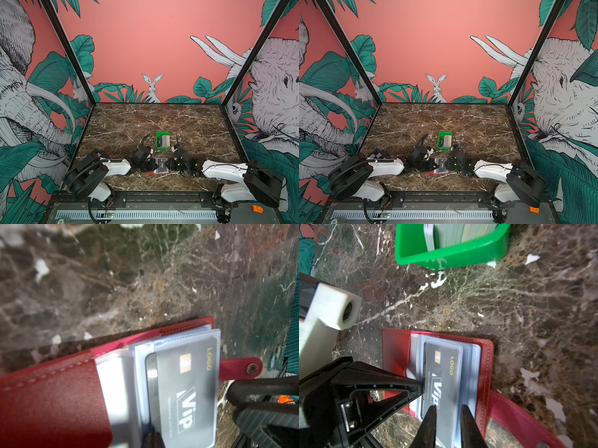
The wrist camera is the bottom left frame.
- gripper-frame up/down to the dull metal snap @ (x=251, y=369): 0.9 cm up.
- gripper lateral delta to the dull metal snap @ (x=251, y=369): 9.8 cm right.
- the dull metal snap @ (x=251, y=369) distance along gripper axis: 6.3 cm.
